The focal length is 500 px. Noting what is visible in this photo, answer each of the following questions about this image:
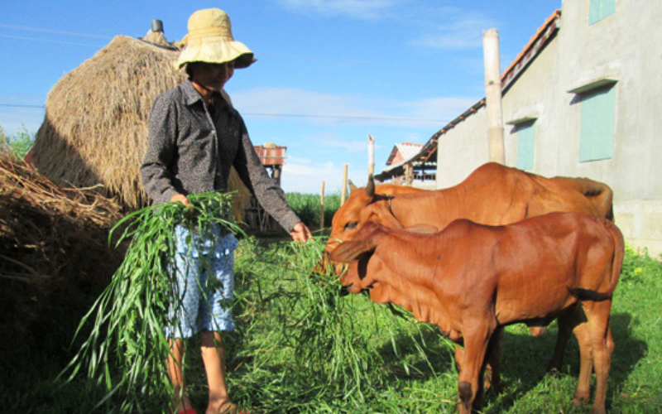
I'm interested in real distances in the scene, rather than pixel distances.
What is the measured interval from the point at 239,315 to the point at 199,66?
5.05ft

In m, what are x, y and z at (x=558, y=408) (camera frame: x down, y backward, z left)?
(1.33, -3.30, -1.49)

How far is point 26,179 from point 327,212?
19760 millimetres

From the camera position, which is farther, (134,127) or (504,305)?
(134,127)

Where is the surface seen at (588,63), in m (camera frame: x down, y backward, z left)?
(-2.95, -10.33, -5.30)

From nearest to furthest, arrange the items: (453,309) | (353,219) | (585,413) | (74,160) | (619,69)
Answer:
1. (453,309)
2. (585,413)
3. (353,219)
4. (74,160)
5. (619,69)

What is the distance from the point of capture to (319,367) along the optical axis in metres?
3.44

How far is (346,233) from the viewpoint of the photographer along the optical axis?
3.81 meters

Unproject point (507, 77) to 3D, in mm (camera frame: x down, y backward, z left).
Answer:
(-3344, -12977, -4562)

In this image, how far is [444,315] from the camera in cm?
281

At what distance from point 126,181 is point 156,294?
5830 millimetres

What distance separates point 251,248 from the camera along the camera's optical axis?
3207 mm

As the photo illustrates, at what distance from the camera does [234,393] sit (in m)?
3.21

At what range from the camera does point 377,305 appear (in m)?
3.53

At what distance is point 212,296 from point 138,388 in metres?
0.96

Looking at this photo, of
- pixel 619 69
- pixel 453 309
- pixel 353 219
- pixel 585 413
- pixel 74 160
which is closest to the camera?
pixel 453 309

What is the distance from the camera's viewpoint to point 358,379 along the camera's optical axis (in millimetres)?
3008

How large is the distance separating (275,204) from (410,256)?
3.26 feet

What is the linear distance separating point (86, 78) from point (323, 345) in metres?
7.20

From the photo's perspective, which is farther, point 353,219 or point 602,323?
point 353,219

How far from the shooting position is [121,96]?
809 cm

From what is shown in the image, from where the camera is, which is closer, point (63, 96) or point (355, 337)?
point (355, 337)

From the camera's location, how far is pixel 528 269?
283 centimetres
